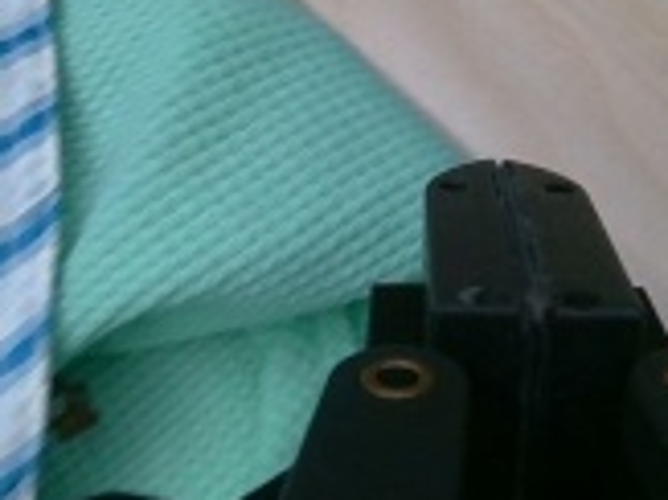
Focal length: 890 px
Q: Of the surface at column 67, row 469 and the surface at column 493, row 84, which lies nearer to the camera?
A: the surface at column 67, row 469
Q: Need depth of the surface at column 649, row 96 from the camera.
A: 0.154 m
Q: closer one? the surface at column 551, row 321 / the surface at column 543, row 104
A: the surface at column 551, row 321
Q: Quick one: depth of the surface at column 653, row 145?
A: 0.150 m
